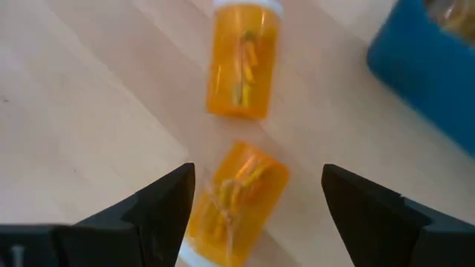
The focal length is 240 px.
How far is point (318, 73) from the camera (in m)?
0.17
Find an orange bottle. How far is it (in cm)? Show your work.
Position in the image: (246, 18)
Edges: (212, 55), (274, 60)
Span in pixels = √((274 - 212)² + (60 - 55)²) = 62 px
Actual span ≈ 3.8 cm
Depth = focal length · actual span / span in pixels = 240 · 3.8 / 62 = 14.7 cm
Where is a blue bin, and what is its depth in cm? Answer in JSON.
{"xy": [421, 59], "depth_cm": 12.2}
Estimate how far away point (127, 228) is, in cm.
5.5
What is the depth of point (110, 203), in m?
0.17
